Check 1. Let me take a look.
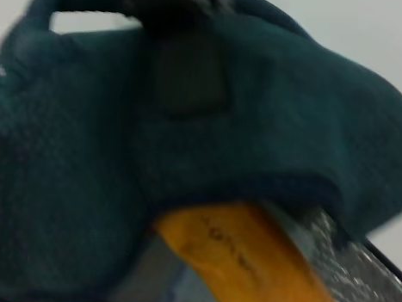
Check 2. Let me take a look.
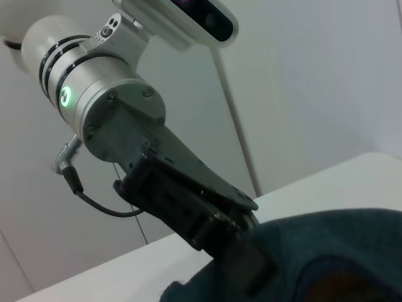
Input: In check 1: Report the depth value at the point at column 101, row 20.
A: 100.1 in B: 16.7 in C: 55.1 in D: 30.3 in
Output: B: 16.7 in
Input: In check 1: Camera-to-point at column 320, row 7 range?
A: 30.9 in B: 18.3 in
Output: B: 18.3 in
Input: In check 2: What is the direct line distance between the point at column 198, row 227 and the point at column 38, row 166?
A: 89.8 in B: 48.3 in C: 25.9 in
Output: B: 48.3 in
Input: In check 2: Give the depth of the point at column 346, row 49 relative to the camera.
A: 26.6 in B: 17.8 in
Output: A: 26.6 in
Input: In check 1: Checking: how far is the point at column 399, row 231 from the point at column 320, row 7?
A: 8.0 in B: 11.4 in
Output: A: 8.0 in
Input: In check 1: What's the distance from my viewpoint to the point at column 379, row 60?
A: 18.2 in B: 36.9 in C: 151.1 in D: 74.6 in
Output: A: 18.2 in
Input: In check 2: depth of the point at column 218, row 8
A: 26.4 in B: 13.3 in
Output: B: 13.3 in
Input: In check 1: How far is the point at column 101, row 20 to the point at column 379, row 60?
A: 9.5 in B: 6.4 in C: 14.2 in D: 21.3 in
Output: A: 9.5 in
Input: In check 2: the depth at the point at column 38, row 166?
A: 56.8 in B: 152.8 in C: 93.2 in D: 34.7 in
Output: A: 56.8 in
